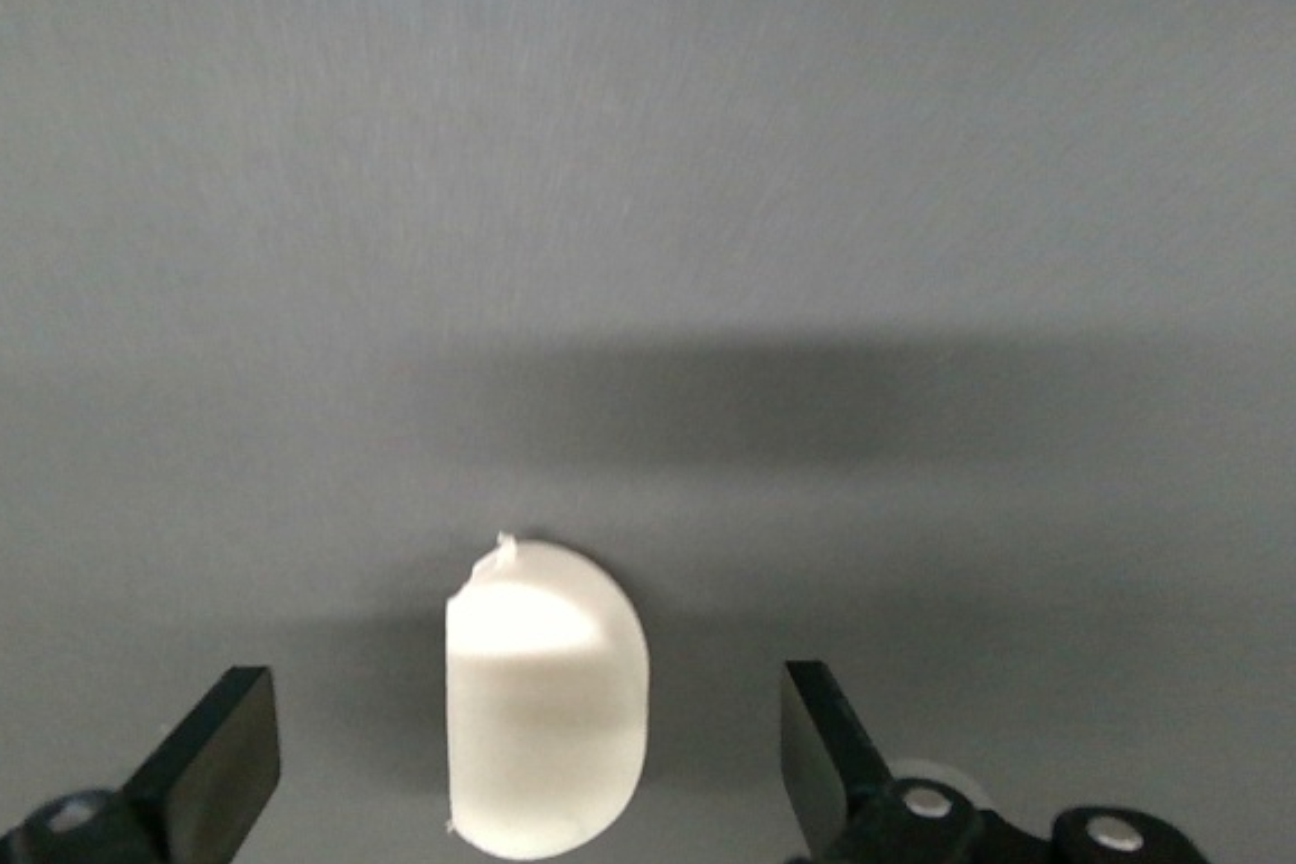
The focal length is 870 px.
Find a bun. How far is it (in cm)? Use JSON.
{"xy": [542, 697], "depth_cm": 18.2}
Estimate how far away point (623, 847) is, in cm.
21.6
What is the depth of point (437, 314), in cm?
19.6
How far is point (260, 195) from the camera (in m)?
0.19
